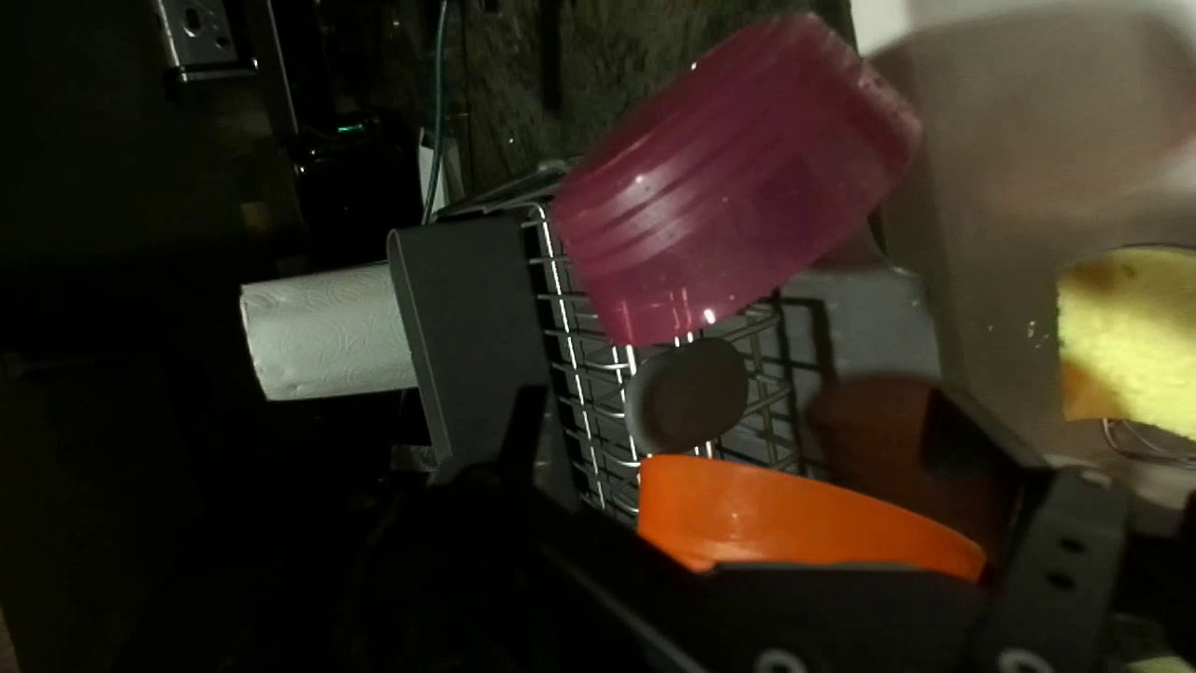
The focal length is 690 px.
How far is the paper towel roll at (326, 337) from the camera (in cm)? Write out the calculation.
Physical span ≈ 13.1 cm
Endpoints: (317, 274), (336, 395)
Apparent span = √((336 - 317)² + (395 - 274)²) = 122 px
Distance = focal length · physical span / apparent span = 690 · 13.1 / 122 = 74.1 cm
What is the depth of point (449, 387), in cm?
56.1
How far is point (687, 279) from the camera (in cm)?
18.7
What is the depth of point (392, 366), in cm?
75.0
